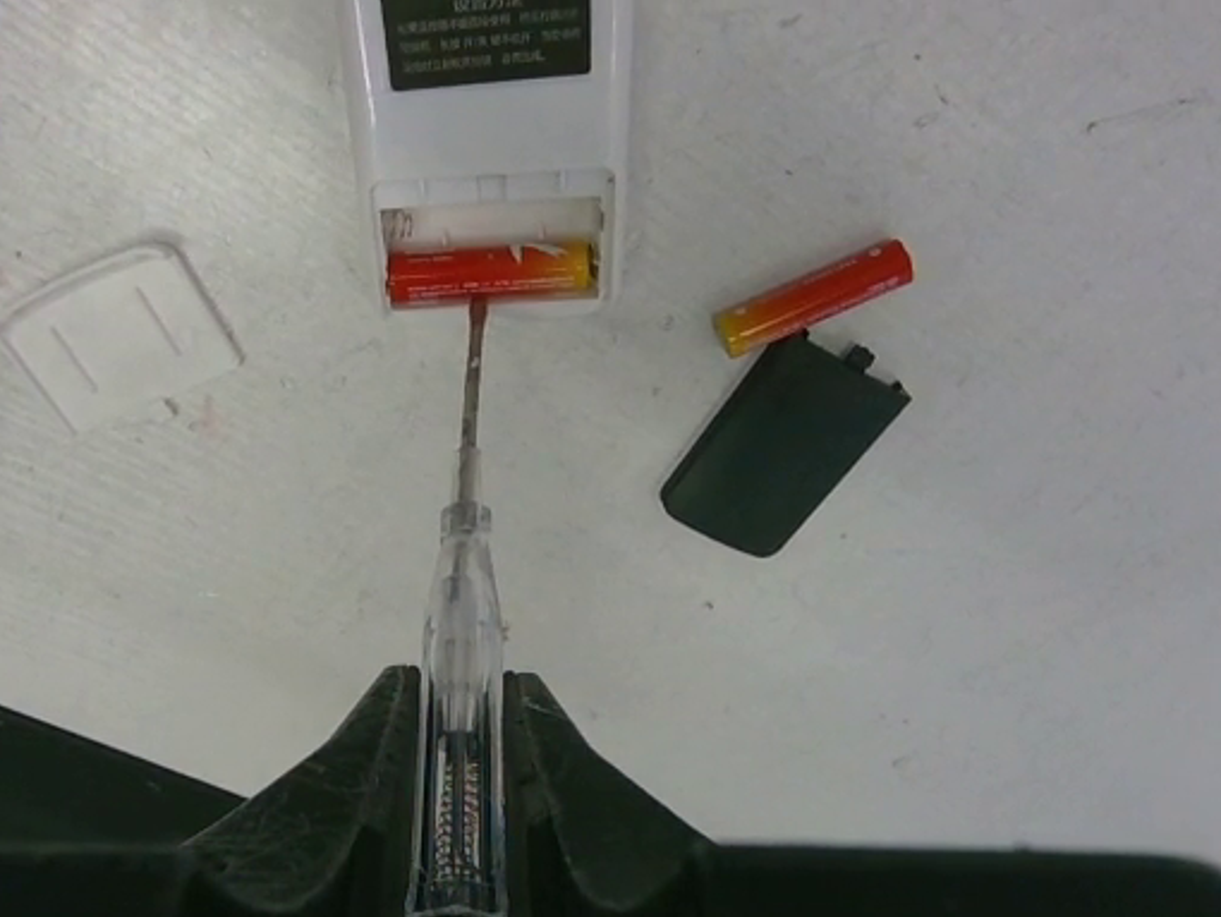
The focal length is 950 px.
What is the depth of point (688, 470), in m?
0.24
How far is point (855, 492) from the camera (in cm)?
24.9
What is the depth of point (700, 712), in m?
0.30
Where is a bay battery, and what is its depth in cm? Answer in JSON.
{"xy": [487, 274], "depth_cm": 19.7}
